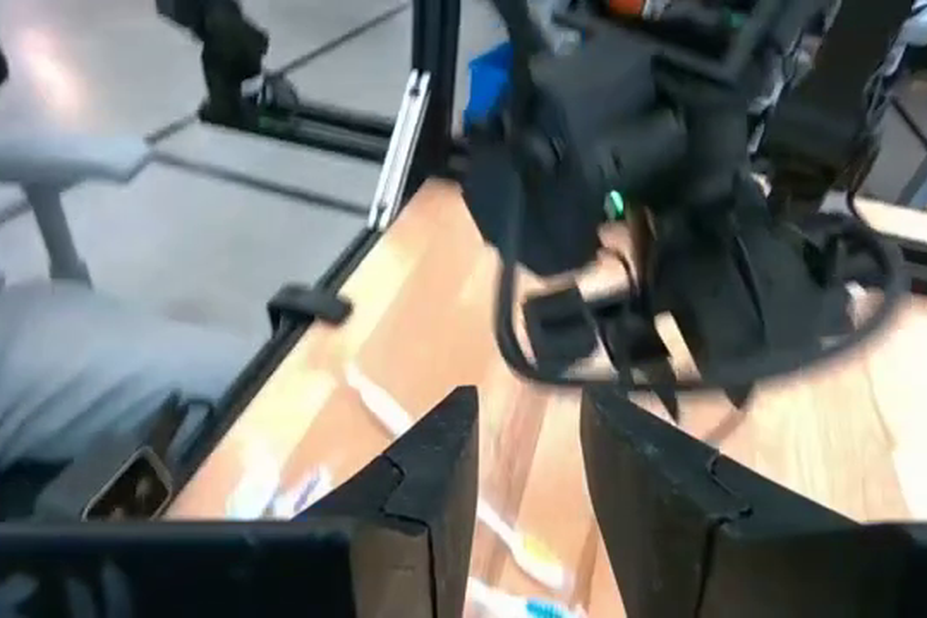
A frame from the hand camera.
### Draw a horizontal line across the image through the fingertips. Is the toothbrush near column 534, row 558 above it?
no

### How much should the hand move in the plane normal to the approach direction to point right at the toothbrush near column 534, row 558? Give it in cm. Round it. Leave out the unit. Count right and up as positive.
[2, -17]

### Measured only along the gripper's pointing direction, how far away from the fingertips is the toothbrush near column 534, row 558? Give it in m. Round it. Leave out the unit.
0.14

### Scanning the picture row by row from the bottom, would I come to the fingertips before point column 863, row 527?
no

